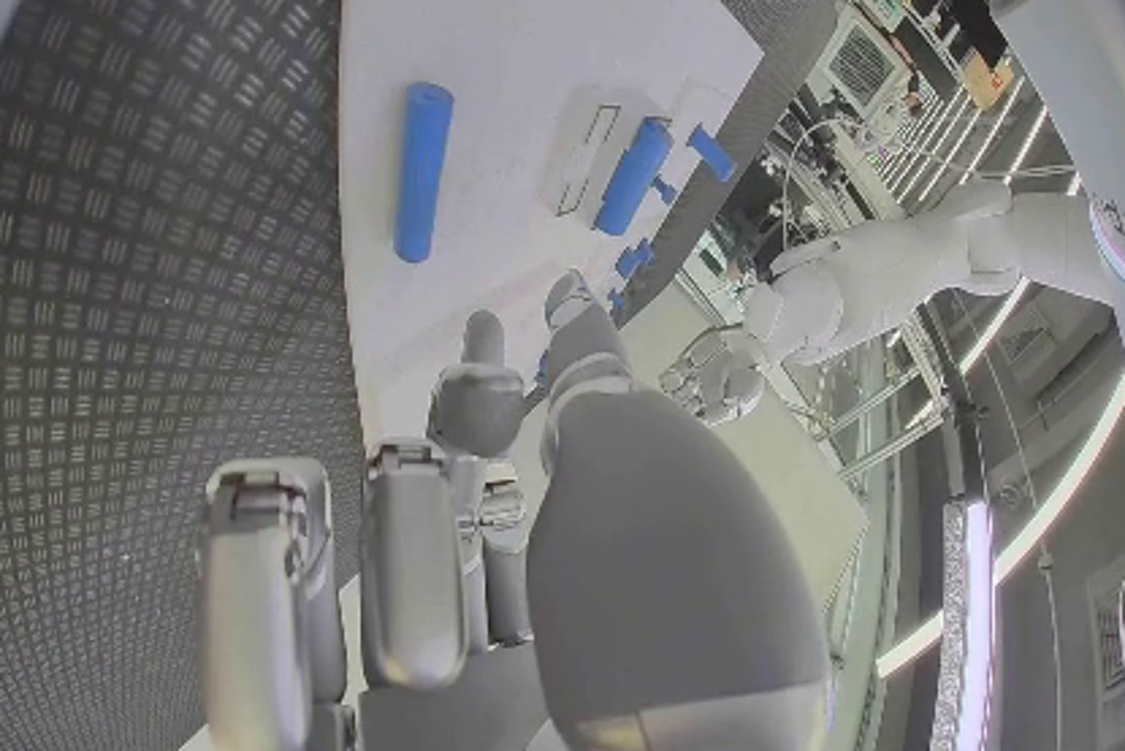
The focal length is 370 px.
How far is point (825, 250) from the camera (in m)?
0.348
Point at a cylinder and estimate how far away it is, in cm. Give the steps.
Pixel: (421, 172)
Edge pixels: (408, 261), (431, 84)
Span in pixels = √((431 − 408)² + (261 − 84)²) = 178 px
True span ≈ 5.1 cm
Depth = focal length × true span / span in pixels = 370 × 5.1 / 178 = 10.6 cm
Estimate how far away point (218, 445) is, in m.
0.119
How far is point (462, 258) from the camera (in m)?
0.176
